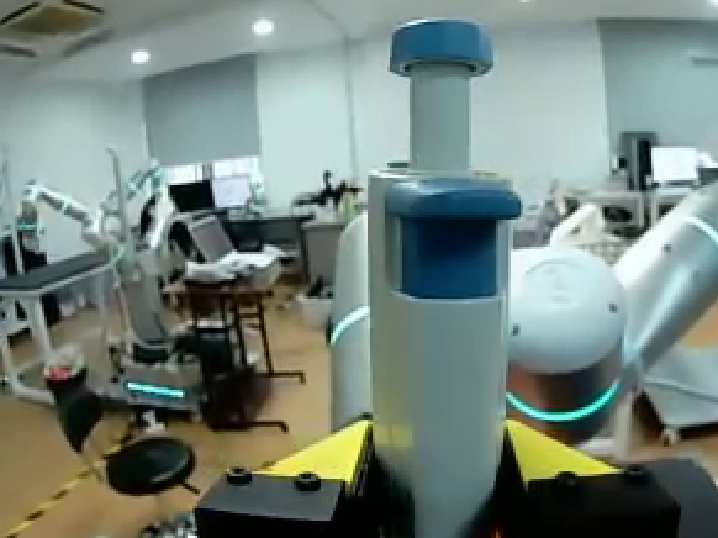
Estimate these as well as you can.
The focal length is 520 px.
<question>Q: distance between pixel (657, 109) and the pipette at (437, 329) in feet? Just the number.</question>
<answer>18.5</answer>
<question>Between pixel (689, 3) and pixel (13, 376), what's the distance in feet? Just the number.</question>
<answer>20.5</answer>
<question>So how far is pixel (62, 233) from pixel (213, 438) in feet? Just the number.</question>
<answer>11.8</answer>
<question>please estimate depth for pixel (13, 376)
Give it in feet. Just the number.</question>
<answer>9.4</answer>
<question>For my depth test, please say which of pixel (689, 3) and the pipette at (437, 329) is the farther object.</question>
<answer>pixel (689, 3)</answer>
<question>What's the camera depth reading for pixel (376, 87) in feet? Just the number.</question>
<answer>17.1</answer>
<question>what depth is pixel (18, 117) at
Give it in feet. Just the number.</question>
<answer>13.8</answer>
